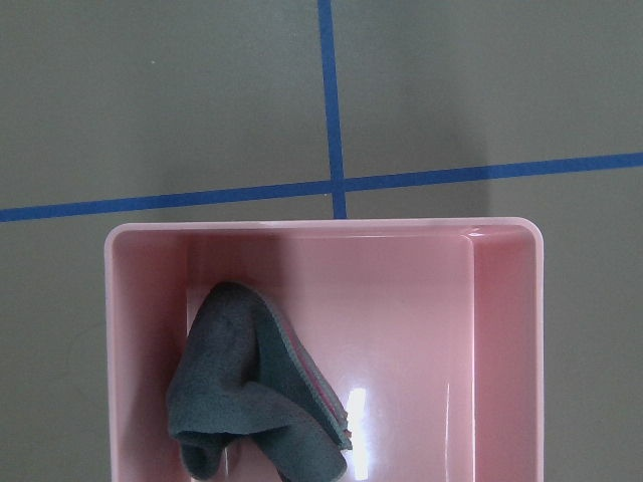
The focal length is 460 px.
<question>Could you estimate how far the pink bin near (x=506, y=330) is from the camera?</question>
<answer>Approximately 294mm.</answer>
<question>How far is the pink bin near (x=506, y=330) away from the surface at (x=354, y=439)?</question>
<answer>Looks like 151mm.</answer>
<question>In terms of distance from the camera, by what margin does the surface at (x=344, y=20) exceed the grey cloth near (x=250, y=396)?</question>
<answer>Estimated 52mm.</answer>
<question>depth from camera for the surface at (x=93, y=111)</question>
<answer>The surface at (x=93, y=111) sits about 370mm away.</answer>
<question>Say the depth of the surface at (x=123, y=332).</question>
<answer>It's roughly 281mm from the lens.</answer>
